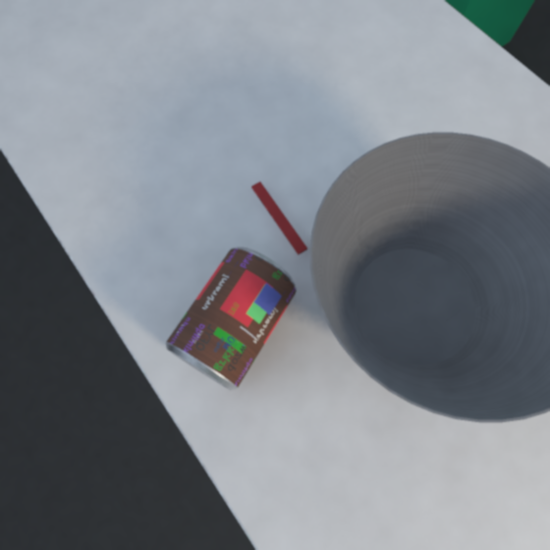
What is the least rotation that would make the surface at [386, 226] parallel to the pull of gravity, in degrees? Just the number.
28
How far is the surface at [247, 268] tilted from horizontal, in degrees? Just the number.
8
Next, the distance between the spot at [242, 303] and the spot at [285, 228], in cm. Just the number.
13.0
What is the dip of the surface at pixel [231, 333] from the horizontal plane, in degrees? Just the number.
22
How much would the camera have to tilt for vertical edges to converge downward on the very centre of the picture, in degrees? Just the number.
20
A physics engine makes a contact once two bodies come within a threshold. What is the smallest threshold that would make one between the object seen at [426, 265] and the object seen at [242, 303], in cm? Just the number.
3.2
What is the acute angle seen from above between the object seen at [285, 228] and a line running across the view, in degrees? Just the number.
58
